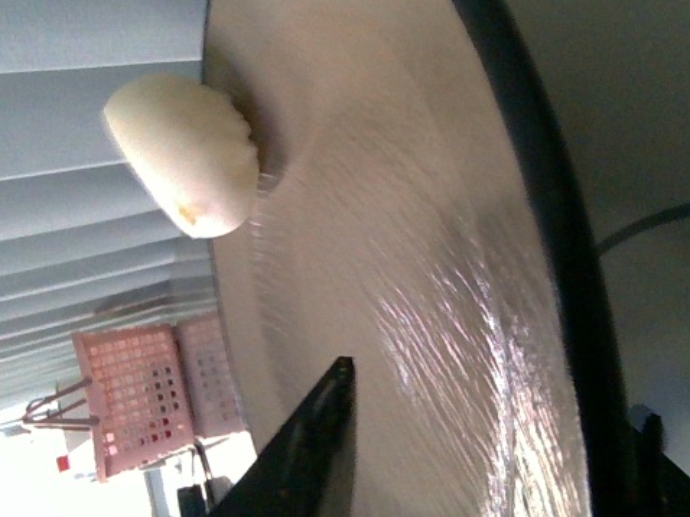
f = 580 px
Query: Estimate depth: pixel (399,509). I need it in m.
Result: 0.156 meters
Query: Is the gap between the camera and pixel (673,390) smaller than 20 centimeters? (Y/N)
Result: Y
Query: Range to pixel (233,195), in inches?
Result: 8.3 inches
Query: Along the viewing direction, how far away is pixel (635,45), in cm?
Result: 9.0 centimeters
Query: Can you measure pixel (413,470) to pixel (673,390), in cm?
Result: 7.1 centimeters
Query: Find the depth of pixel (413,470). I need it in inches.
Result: 5.7 inches
